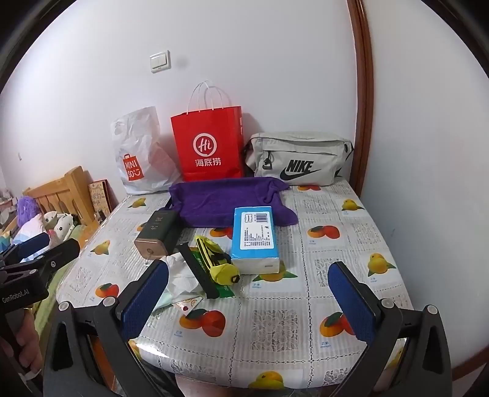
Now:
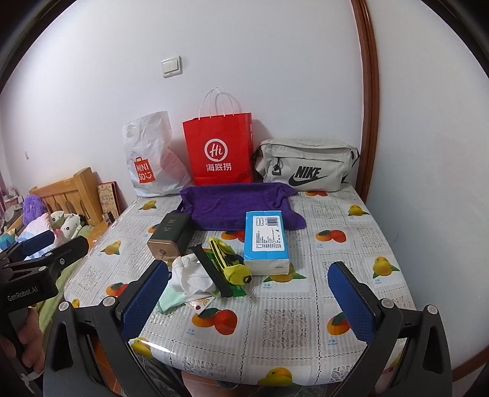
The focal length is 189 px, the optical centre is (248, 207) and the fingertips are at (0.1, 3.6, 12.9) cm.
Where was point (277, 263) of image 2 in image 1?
[267, 261]
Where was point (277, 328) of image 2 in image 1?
[267, 330]
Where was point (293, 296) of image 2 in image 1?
[283, 296]
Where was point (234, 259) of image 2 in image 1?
[222, 258]
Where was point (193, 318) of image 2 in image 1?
[180, 320]
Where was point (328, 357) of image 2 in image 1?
[321, 360]
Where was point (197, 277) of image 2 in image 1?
[183, 277]
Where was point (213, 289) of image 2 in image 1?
[200, 289]
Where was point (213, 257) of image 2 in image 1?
[200, 256]
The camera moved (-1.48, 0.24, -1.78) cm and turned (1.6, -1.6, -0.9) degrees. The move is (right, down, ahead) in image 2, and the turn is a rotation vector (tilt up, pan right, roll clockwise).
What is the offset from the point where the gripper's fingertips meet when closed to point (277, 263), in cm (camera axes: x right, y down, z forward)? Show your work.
Same point in image 1: (267, 261)
Lens distortion: small
With the camera's turn undone = (267, 261) rotated by (-1.6, 1.6, 0.9) degrees = (272, 267)
Disparity in x = 272 - 277 = -5 px, too small to triangulate
Depth ≈ 35.5 cm
Right of the camera ≈ 5.7 cm
Down from the camera ≈ 10.8 cm
From the fingertips = (right, down, depth) - fingertips = (5.7, 10.8, 35.5) - (0.1, 3.6, 12.9) = (5.6, 7.2, 22.6) cm
Between the fingers? no
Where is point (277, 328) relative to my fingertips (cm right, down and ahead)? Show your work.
Same point in image 1: (267, 330)
Lens distortion: large, but it mostly cancels out here
With the camera's turn undone = (267, 330) rotated by (-1.6, 1.6, 0.9) degrees = (271, 338)
Disparity in y = 338 - 328 = 10 px
Pixels from centre = 338 - 207 = 131 px
Depth = (focal length × move down - pixels from centre × move ahead) / disparity = (189 × 0.24 - 131 × (-1.78)) / 10 = (45.36 - (-233.18)) / 10 = 278.54 / 10 = 27.9 cm
Right of the camera ≈ 5.0 cm
Down from the camera ≈ 21.3 cm
From the fingertips = (right, down, depth) - fingertips = (5.0, 21.3, 27.9) - (0.1, 3.6, 12.9) = (4.9, 17.7, 15.0) cm
Between the fingers? no
